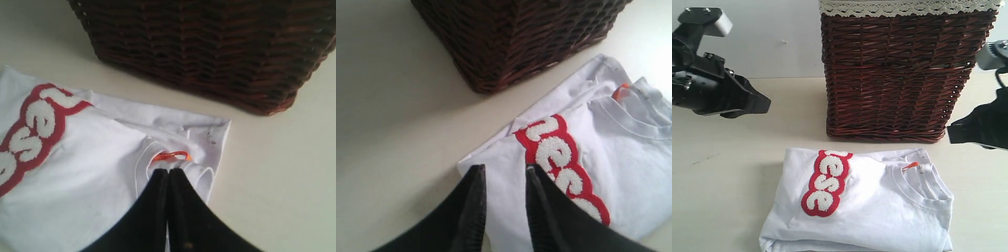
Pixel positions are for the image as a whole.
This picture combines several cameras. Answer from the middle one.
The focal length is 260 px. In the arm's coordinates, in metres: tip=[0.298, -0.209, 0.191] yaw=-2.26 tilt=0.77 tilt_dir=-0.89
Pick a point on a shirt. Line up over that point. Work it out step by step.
Shirt: at (630, 152)
Where the gripper would land: (471, 207)
Gap right in the picture ≈ 0.212 m
Gap up in the picture ≈ 0.073 m
Picture right, in the arm's axes = (cos(yaw), sin(yaw)) = (cos(-2.26), sin(-2.26)) = (-0.636, -0.772)
Picture up, in the arm's axes = (-sin(yaw), cos(yaw)) = (0.772, -0.636)
Move = gap right * picture right + gap up * picture up = 0.212 * (-0.636, -0.772) + 0.073 * (0.772, -0.636) = (-0.078, -0.210) m
Goal = tip + move = (0.298, -0.209) + (-0.078, -0.210) = (0.220, -0.419) m
Distance to move = sqrt((-0.078)^2 + (-0.210)^2) = 0.224 m
Lined up before moving (within 0.02 m)? 0.224 >= 0.02, so no
